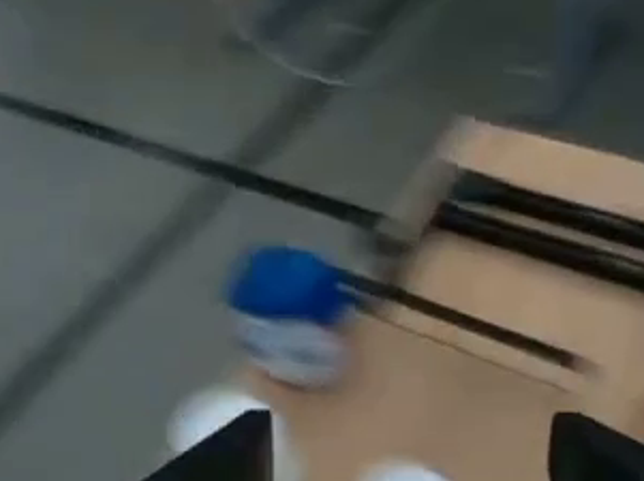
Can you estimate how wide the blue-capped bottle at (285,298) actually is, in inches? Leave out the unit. 2.3
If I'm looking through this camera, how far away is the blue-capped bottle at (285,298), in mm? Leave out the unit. 370
